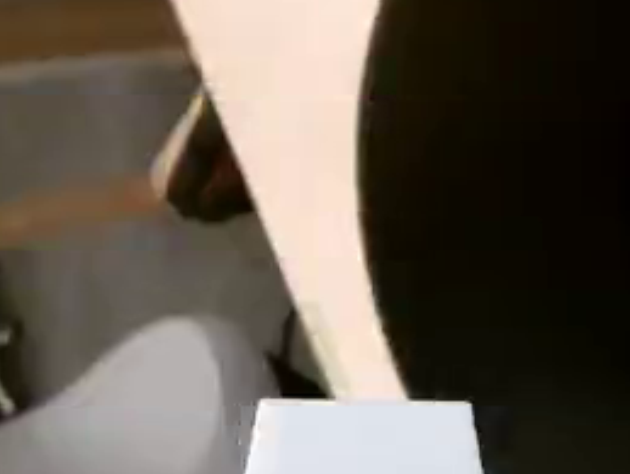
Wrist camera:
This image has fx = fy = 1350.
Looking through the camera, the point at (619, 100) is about 245mm away.
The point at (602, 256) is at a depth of 255mm.
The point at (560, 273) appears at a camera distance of 251mm.
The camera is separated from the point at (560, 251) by 251mm.
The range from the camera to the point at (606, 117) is 247mm.
